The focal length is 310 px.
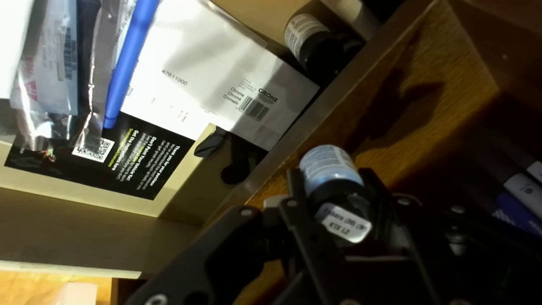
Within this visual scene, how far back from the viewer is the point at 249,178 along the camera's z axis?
0.670 ft

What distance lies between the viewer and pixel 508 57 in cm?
14.4

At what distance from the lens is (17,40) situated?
0.171 metres

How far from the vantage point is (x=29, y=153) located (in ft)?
0.839

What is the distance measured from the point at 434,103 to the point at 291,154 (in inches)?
3.61

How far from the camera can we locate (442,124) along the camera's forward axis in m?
0.202

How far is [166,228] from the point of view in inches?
13.84

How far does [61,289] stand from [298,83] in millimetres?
2548

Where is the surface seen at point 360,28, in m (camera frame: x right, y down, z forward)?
(0.054, -0.078, 0.193)

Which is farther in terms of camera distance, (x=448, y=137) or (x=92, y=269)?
(x=92, y=269)

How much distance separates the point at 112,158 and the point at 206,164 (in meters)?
0.085

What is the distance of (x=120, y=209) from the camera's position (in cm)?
32.9

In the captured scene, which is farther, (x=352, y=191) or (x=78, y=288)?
(x=78, y=288)

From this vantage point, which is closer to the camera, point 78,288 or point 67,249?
point 67,249

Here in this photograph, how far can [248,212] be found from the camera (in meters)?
0.119

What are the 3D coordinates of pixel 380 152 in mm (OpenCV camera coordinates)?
(71, -1, 203)

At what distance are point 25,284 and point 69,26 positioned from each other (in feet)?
8.141

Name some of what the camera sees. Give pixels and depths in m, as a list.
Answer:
- bottle (326, 163): 0.156 m
- white box (220, 72): 0.253 m
- shelf board (394, 122): 0.186 m
- blue pen (129, 63): 0.224 m
